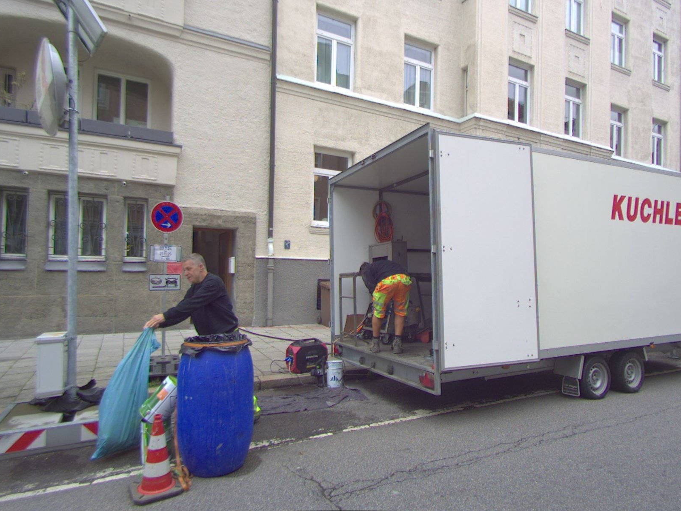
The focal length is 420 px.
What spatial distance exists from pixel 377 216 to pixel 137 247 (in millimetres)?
5677

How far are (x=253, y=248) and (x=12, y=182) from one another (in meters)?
4.72

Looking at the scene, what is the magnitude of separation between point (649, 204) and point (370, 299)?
4.13 meters

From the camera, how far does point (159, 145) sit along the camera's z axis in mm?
9015

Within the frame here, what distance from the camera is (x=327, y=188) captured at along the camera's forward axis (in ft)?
20.9

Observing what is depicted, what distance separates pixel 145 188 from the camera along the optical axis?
8964mm

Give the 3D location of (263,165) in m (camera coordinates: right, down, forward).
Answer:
(-1.86, -2.10, 10.21)

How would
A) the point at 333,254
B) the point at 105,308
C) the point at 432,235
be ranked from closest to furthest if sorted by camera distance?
the point at 432,235, the point at 333,254, the point at 105,308

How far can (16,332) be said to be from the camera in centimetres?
794

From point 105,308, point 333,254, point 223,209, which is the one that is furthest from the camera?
point 223,209

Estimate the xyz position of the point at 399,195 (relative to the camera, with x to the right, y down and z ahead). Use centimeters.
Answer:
(98, -96, 693)

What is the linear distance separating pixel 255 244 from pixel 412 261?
456 centimetres

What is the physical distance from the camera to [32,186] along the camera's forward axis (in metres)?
8.08

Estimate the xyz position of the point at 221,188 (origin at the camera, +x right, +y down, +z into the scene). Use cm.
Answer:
(-276, -150, 978)

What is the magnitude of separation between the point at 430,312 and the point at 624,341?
3107mm

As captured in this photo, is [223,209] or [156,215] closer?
[156,215]

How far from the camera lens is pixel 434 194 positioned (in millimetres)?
4046

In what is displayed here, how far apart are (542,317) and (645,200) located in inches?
98.1

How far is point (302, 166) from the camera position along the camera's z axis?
10.7m

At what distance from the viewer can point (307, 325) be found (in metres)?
9.96

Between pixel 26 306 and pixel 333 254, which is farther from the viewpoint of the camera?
pixel 26 306

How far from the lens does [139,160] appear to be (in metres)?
8.89

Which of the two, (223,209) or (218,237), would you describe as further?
(218,237)
